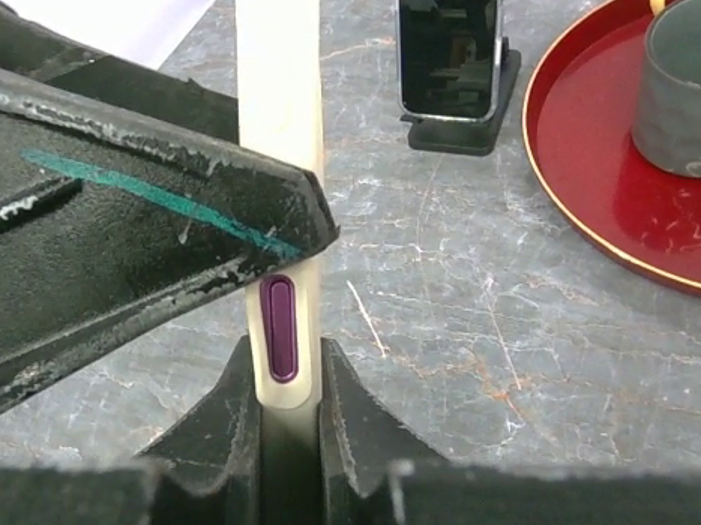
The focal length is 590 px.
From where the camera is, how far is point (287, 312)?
0.095 meters

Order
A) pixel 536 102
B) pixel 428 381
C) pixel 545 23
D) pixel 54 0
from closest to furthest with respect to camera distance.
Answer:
pixel 428 381, pixel 536 102, pixel 545 23, pixel 54 0

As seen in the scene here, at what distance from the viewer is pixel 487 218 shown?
1.455 ft

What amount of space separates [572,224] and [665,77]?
0.101 metres

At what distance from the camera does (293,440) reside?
0.327ft

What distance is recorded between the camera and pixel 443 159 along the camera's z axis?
1.584ft

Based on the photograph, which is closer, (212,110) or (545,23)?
(212,110)

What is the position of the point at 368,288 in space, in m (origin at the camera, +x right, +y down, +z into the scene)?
(0.013, 0.019, 0.435)

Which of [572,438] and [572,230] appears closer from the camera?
[572,438]

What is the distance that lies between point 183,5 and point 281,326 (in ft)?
2.482

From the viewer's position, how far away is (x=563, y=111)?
18.62 inches

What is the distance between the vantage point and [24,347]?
0.084 m

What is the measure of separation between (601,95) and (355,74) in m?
0.217

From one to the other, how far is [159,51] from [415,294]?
17.92 inches

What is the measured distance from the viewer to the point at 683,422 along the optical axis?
34.1 cm

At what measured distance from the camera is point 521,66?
515 millimetres

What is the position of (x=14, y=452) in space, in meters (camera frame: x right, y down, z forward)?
(-0.261, 0.148, 0.432)
